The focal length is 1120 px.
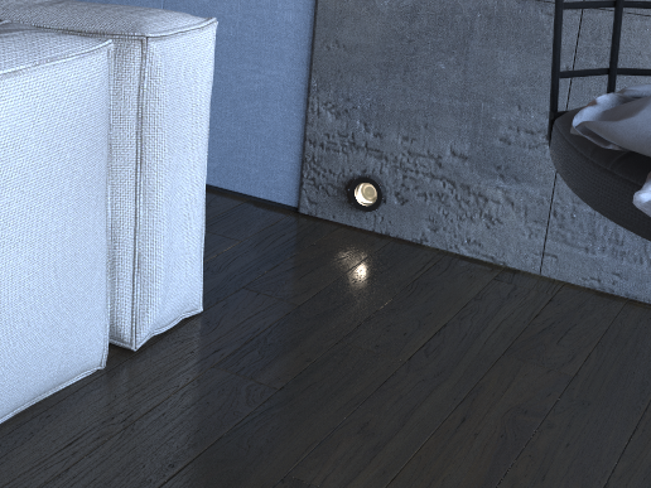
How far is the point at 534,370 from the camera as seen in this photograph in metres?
2.37

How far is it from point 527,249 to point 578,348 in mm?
407

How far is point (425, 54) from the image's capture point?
2.80 meters

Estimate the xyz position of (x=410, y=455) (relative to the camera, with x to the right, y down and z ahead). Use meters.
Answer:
(0.15, 0.37, 2.01)

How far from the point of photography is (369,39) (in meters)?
2.85

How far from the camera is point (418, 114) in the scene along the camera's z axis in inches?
112

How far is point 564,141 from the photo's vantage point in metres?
1.51

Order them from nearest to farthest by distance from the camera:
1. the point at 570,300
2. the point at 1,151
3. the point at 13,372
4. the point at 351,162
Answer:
1. the point at 1,151
2. the point at 13,372
3. the point at 570,300
4. the point at 351,162

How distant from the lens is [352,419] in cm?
210

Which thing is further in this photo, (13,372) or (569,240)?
(569,240)

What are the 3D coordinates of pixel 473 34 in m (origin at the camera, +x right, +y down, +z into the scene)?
(0.36, -0.51, 2.73)

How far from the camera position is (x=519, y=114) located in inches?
108

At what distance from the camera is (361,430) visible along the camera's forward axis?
2.07 metres

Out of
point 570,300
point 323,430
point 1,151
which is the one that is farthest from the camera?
point 570,300

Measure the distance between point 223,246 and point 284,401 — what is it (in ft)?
2.54

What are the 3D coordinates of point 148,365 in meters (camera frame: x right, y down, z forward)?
(-0.35, 0.24, 2.21)

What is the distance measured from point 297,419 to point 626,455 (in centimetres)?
59

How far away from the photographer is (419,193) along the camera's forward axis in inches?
115

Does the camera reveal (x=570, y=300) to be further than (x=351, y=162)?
No

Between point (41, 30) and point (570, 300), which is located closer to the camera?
point (41, 30)

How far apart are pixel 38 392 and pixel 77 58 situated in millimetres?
612

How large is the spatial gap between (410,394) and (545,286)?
71 centimetres

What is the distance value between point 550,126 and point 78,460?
940 mm
